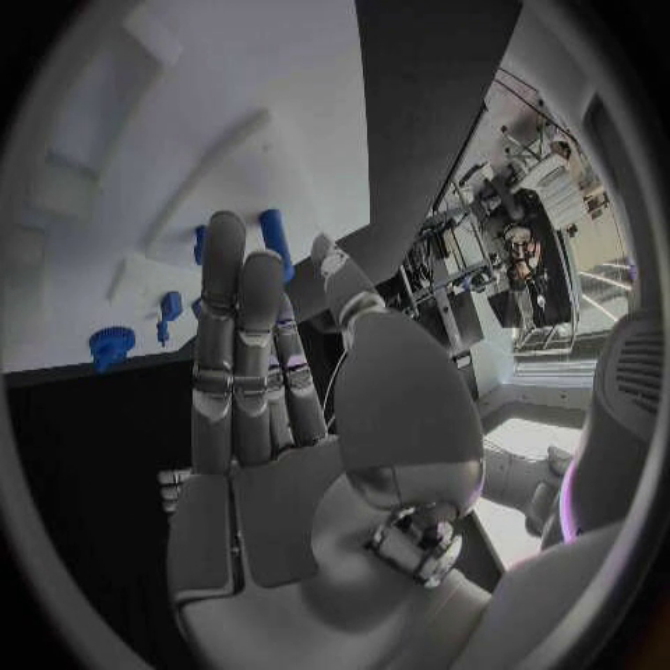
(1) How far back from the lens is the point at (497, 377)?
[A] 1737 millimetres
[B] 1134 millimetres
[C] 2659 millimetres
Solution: C
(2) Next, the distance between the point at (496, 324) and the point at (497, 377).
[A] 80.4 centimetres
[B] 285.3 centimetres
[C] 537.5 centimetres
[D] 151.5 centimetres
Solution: A
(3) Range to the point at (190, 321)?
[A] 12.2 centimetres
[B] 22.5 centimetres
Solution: B
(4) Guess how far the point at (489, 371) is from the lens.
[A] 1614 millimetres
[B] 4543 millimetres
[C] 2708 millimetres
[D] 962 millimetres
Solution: C
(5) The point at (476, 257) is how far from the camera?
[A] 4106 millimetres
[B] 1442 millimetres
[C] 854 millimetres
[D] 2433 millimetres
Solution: D
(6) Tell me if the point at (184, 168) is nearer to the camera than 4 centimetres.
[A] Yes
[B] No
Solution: B
